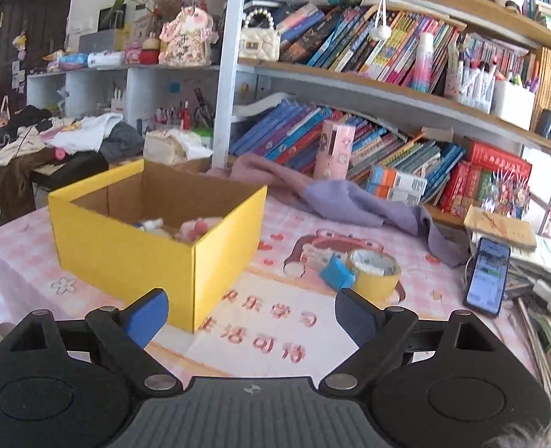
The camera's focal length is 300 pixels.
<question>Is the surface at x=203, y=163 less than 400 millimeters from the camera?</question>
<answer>no</answer>
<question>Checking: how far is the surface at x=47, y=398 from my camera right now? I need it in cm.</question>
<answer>4</answer>
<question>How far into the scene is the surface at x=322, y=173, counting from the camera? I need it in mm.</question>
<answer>752</answer>
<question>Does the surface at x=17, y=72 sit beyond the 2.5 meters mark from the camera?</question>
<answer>no</answer>
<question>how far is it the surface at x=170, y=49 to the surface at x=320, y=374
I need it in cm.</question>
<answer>85</answer>
